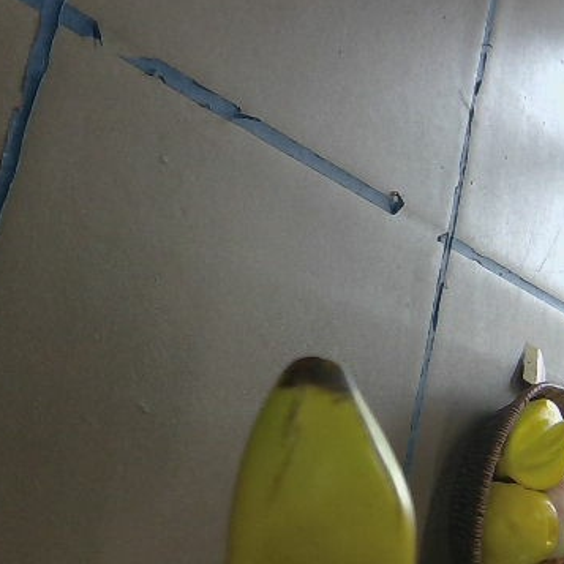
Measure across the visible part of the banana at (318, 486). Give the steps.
Actual size ≈ 3.4 cm
Endpoints: (236, 486), (405, 486)
Size in pixels = 405 - 236 = 169 px
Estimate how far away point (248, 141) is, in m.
0.414
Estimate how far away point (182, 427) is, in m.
0.390
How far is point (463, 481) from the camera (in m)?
0.624
